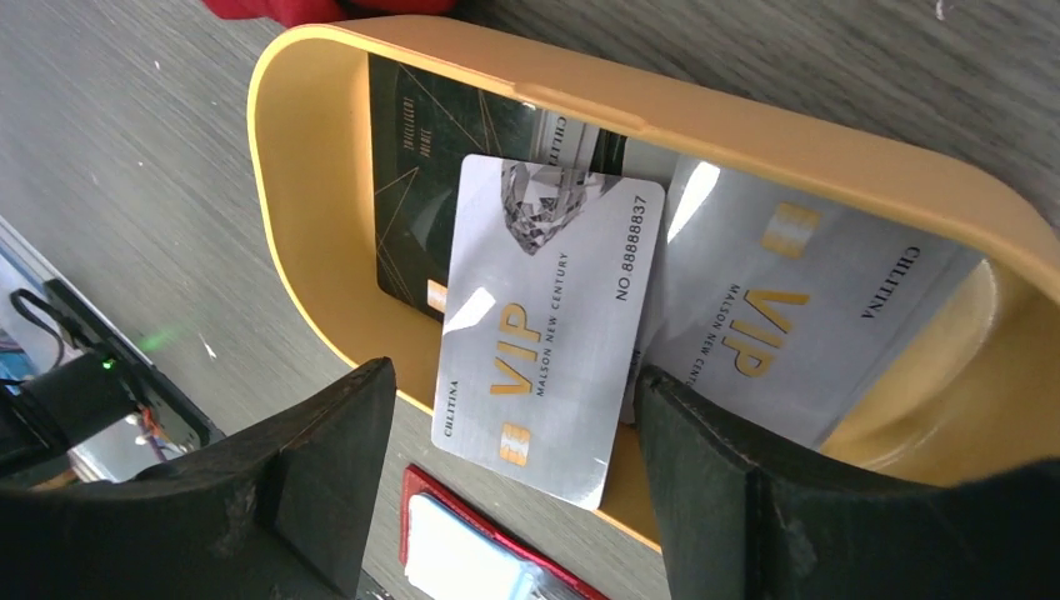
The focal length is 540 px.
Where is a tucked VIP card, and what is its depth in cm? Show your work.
Location: (558, 225)
Opposite edges: (510, 475), (565, 168)
Apparent span = sqrt((565 - 510)^2 + (475 - 168)^2) = 312 px
Real span ≈ 8.4 cm
Depth = focal length * real span / apparent span = 540 * 8.4 / 312 = 14.5 cm
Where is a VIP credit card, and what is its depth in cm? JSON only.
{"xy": [800, 286], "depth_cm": 11.7}
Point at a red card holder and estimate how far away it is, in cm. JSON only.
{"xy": [418, 481], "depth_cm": 27.6}
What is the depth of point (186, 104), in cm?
23.3
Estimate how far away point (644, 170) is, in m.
0.123
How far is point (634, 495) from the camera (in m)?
0.145
